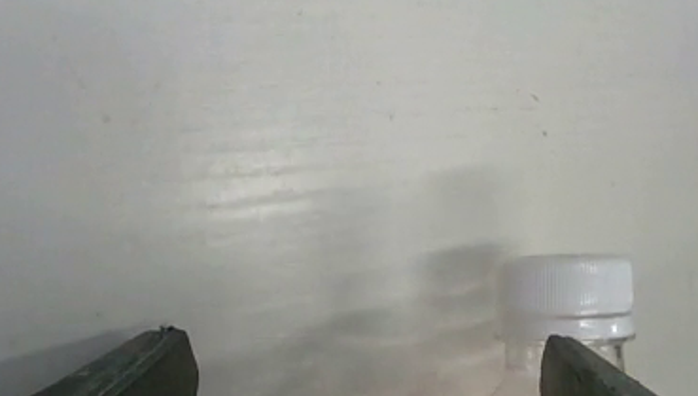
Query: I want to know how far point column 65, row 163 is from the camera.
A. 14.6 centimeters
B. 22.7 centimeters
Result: A
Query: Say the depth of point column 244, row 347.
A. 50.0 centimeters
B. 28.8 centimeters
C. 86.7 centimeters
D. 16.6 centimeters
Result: D
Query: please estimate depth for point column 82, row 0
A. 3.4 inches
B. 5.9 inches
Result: B
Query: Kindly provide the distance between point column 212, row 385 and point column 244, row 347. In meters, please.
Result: 0.010 meters.
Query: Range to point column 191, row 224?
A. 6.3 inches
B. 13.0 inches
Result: A
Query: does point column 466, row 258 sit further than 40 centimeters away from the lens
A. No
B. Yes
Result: A
